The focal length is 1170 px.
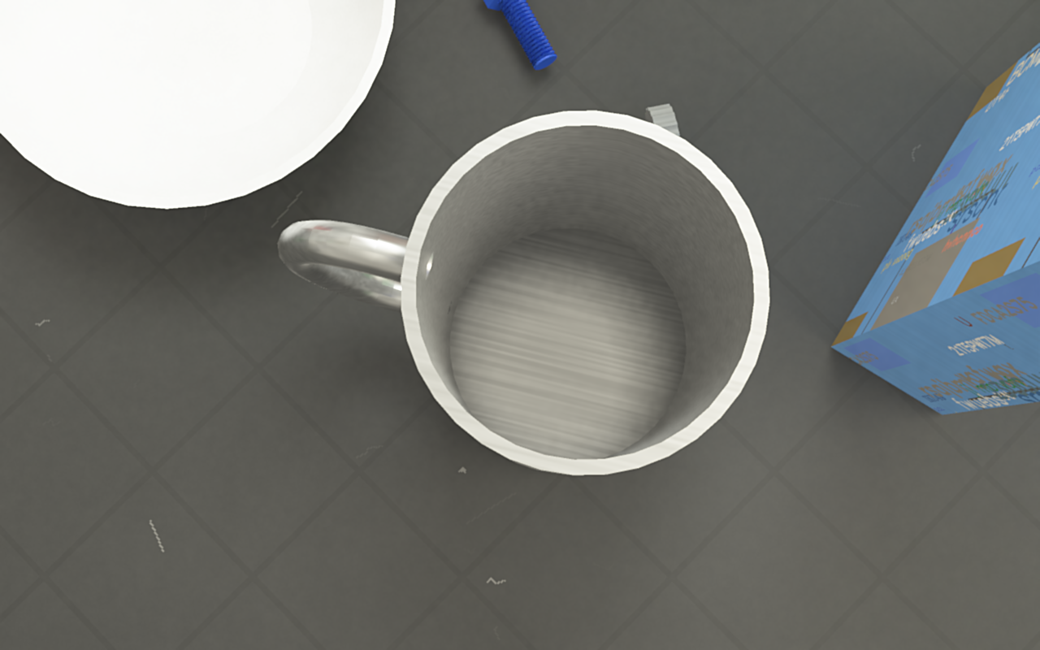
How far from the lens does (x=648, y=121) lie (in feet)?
1.12

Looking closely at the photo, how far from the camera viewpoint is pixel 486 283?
1.125ft

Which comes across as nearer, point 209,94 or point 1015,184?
point 1015,184

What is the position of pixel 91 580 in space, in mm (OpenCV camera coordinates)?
(-123, 73, 337)

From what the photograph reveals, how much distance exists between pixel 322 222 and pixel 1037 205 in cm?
14.7

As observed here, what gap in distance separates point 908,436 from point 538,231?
12.3 centimetres

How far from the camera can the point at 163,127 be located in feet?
1.15

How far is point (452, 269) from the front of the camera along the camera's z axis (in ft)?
0.99

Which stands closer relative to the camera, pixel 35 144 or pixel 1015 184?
pixel 1015 184

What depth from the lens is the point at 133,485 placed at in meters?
0.34

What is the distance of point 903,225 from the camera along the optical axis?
34.7 centimetres

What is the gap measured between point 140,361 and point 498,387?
0.11 metres

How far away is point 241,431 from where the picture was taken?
0.34 metres

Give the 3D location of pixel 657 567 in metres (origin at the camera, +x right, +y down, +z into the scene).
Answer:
(0.039, 0.070, 0.336)

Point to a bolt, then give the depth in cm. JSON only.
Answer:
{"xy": [526, 31], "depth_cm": 34.6}

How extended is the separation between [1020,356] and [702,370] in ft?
0.24

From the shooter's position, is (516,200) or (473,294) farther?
(473,294)

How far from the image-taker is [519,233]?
33.7 centimetres
